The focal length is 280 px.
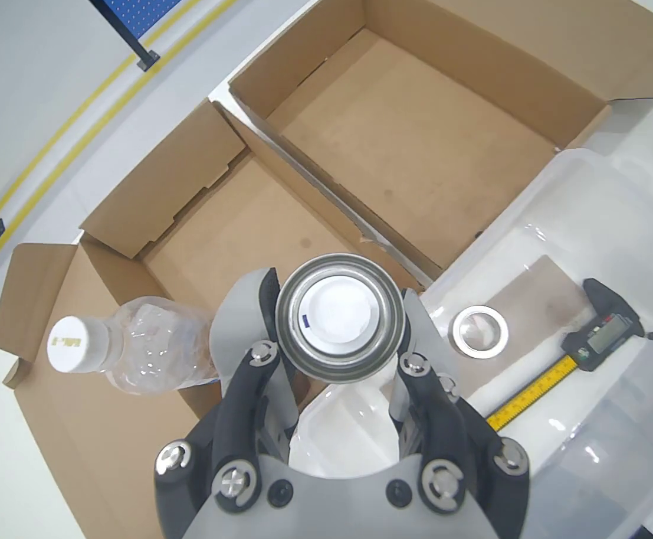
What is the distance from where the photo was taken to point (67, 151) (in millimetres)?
1745

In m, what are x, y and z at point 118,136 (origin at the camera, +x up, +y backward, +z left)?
(0.774, -1.688, 1.212)

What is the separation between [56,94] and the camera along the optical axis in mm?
1634

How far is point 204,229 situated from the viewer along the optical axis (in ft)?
1.189

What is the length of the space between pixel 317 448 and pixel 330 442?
1.5 cm

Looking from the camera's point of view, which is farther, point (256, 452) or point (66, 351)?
point (66, 351)

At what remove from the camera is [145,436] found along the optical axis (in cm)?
26.3

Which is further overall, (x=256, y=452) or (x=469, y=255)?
(x=469, y=255)

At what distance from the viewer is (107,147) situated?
1686mm

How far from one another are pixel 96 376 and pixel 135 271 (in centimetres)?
12.5

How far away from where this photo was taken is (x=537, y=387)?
0.233 m

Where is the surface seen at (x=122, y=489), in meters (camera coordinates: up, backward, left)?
(-0.237, -0.280, 0.224)

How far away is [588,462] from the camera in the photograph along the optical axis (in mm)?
199

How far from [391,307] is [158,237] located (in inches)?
14.15

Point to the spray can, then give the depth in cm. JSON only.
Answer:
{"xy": [340, 319], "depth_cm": 10.0}

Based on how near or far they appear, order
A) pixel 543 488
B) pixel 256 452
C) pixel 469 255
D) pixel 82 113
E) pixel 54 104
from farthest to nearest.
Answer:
pixel 82 113 → pixel 54 104 → pixel 543 488 → pixel 469 255 → pixel 256 452

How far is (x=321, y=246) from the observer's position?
323 millimetres

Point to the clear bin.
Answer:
(646,204)

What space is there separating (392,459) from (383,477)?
241mm
